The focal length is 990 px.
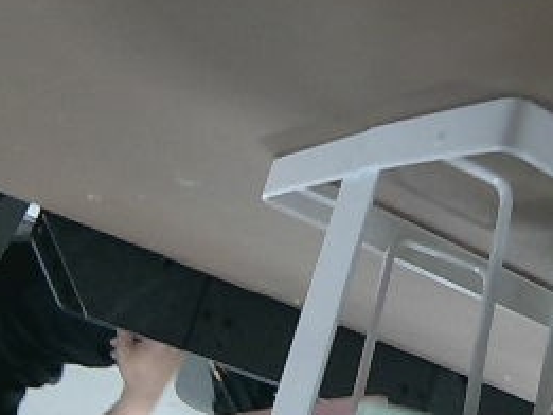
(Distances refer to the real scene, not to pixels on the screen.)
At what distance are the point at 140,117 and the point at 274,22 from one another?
0.12 meters

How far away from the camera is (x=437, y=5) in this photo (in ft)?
0.68

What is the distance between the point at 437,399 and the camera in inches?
27.20

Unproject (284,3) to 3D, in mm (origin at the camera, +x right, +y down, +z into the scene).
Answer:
(2, -48, 230)

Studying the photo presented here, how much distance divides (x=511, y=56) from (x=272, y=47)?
68 mm

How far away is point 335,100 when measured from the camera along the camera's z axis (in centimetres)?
27.8

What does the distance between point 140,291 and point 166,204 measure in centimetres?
14.3

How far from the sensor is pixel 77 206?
543 millimetres

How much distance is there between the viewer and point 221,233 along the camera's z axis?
0.49 metres

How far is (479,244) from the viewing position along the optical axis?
36.5 cm

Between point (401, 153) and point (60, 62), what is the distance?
11.8cm

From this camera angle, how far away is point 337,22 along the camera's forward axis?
230 mm

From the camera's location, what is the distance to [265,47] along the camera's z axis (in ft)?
0.85

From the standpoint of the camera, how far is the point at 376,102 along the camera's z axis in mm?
270

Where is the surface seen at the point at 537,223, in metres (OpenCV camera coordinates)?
(0.086, 0.006, 0.320)

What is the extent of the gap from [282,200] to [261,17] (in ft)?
0.38

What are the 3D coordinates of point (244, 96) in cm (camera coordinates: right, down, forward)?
(-0.9, -3.3, 29.8)
